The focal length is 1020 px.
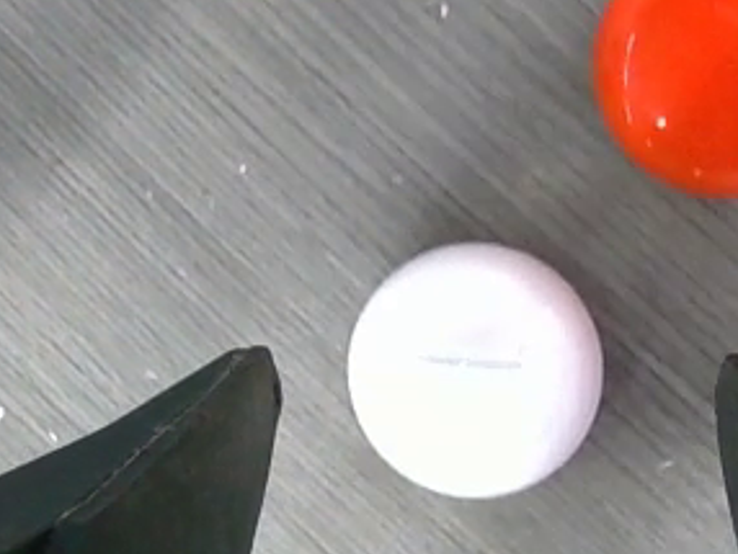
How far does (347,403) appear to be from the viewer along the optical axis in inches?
8.53

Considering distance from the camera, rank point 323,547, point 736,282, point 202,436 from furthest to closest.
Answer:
1. point 323,547
2. point 736,282
3. point 202,436

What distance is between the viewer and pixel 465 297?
0.190 metres

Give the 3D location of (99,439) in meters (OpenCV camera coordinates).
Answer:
(-0.028, 0.017, 0.112)

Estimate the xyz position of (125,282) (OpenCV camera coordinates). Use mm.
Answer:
(-51, 1, 225)

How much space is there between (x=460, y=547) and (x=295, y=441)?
0.136 feet

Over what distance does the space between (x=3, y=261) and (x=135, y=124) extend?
0.140 feet

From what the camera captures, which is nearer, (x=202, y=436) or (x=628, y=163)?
(x=202, y=436)

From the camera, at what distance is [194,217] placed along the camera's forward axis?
0.720 feet

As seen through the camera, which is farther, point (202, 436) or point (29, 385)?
point (29, 385)

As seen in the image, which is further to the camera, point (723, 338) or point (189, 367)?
point (189, 367)

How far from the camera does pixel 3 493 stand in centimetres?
9.8

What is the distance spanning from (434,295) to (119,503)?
0.333 feet

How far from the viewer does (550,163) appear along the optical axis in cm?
20.1

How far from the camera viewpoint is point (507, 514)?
0.693 feet

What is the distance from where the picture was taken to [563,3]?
196mm

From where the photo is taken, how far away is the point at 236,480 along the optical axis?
0.137m

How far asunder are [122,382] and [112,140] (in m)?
0.052

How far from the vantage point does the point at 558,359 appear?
0.186 m

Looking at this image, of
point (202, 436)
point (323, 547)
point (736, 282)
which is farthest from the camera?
point (323, 547)

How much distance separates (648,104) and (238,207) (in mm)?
88

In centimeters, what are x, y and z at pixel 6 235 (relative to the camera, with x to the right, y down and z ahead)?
(-7.7, -0.9, 23.0)

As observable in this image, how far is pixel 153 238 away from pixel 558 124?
0.291 ft
